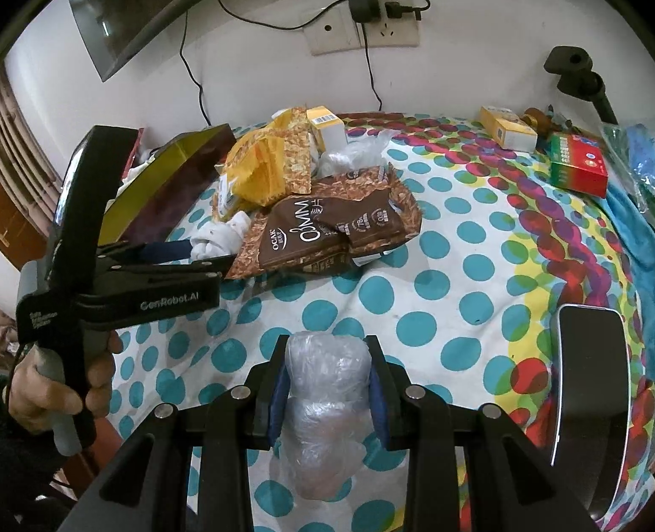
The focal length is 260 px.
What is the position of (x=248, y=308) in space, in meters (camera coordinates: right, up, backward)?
(-0.060, -0.032, -0.188)

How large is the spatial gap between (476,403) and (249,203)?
25.3 centimetres

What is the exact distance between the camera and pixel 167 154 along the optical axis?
39.0 centimetres

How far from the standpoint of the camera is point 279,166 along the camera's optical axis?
0.20 m

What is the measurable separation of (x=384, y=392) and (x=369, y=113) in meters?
0.42

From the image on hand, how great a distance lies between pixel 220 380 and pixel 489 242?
223 millimetres

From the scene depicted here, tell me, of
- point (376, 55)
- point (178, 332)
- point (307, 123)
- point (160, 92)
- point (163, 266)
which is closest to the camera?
point (163, 266)

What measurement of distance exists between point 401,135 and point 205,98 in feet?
1.48

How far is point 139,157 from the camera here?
0.58 m

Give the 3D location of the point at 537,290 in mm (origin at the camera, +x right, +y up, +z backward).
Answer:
(137, -15, -129)

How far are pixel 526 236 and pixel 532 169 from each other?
124 millimetres

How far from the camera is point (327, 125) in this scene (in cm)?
25.2

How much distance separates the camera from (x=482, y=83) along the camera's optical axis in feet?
0.84

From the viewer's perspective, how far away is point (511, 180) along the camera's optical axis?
21.0cm

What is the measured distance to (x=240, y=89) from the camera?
16.30 inches

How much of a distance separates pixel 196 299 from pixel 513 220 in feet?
0.80

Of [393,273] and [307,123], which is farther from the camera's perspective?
[307,123]

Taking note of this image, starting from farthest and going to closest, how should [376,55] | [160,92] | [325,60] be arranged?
[160,92]
[325,60]
[376,55]

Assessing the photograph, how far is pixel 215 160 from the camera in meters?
0.34

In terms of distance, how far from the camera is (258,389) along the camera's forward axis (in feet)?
0.24

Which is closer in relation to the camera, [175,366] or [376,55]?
[175,366]

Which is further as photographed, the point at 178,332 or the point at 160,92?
the point at 160,92

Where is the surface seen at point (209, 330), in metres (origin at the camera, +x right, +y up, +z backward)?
(-0.093, -0.050, -0.186)
